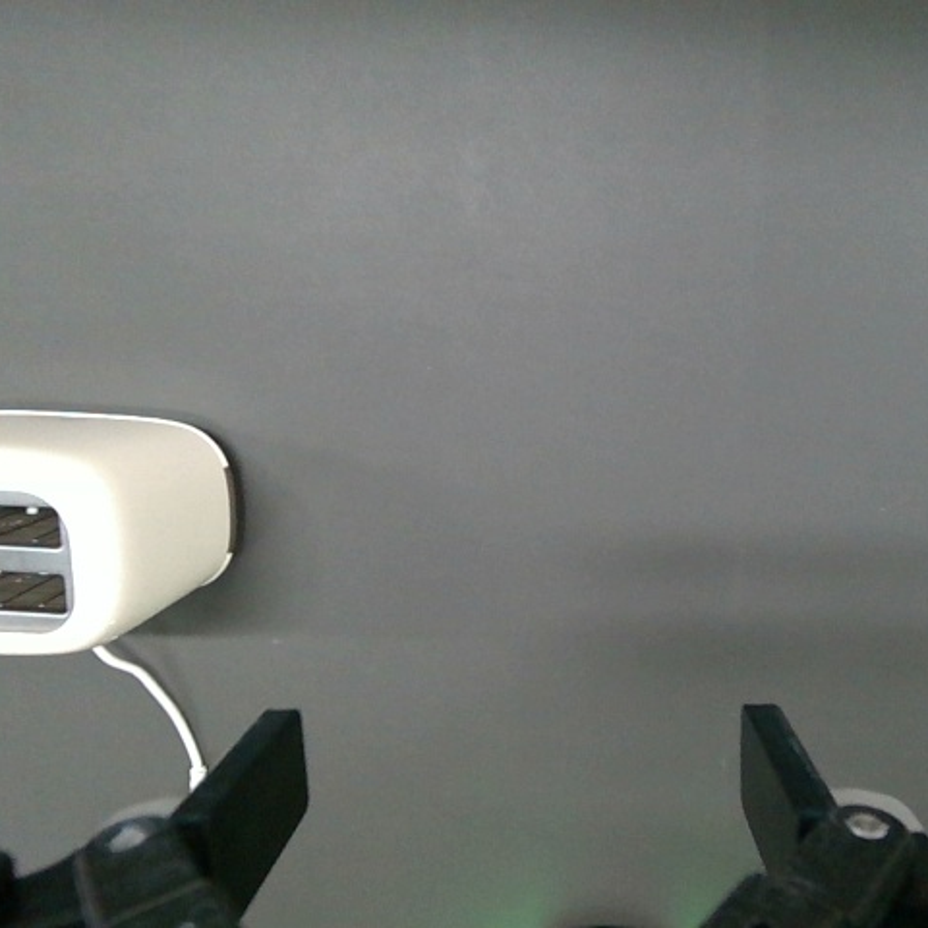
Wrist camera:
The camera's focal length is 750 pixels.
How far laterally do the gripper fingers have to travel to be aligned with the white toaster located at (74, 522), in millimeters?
Approximately 281 millimeters left.

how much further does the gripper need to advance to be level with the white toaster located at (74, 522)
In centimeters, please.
Approx. 27.1 centimeters.

